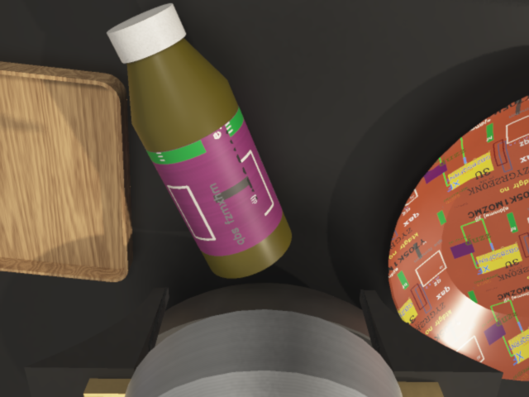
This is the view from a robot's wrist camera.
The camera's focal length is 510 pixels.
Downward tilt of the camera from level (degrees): 59
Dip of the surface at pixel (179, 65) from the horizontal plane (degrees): 46
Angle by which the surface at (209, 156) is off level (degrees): 21
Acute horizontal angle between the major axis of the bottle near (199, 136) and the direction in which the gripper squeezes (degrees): 69
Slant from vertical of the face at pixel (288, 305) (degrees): 2
